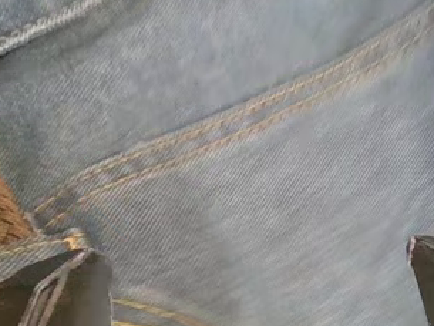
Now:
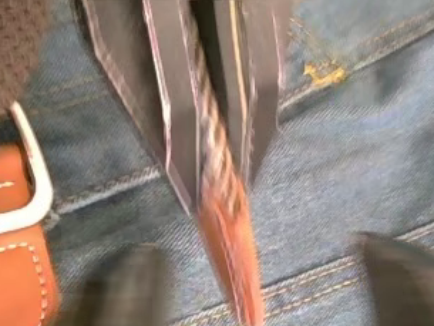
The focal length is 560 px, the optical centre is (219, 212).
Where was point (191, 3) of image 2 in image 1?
out of view
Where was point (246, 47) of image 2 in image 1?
out of view
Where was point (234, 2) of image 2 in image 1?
out of view
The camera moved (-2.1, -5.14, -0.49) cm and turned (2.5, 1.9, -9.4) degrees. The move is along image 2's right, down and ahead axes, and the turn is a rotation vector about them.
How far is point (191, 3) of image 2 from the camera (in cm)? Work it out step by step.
In image 1: out of view, so can't triangulate
Depth ≈ 9.4 cm
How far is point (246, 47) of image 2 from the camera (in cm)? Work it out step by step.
In image 1: out of view, so can't triangulate
Depth ≈ 10.0 cm
